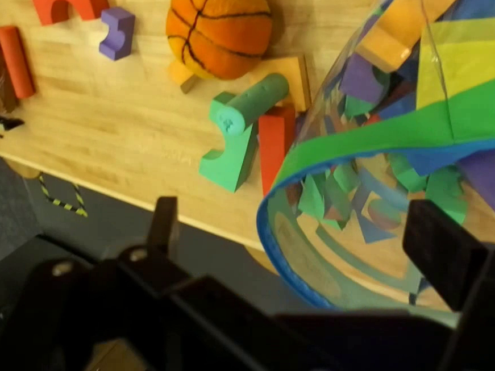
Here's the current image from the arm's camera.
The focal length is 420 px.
> How far is the orange ball seen at (219, 13) from where the picture was taken?
a. 25 centimeters
b. 92 centimeters
c. 48 centimeters
c. 48 centimeters
> Would a 5 centimeters slot accommodate the green cylinder seen at (250, 104) widthwise?
a. No
b. Yes
b. Yes
> I want to know how far the orange ball seen at (219, 13) is from the yellow block seen at (485, 46).
a. 13 centimeters
b. 27 centimeters
b. 27 centimeters
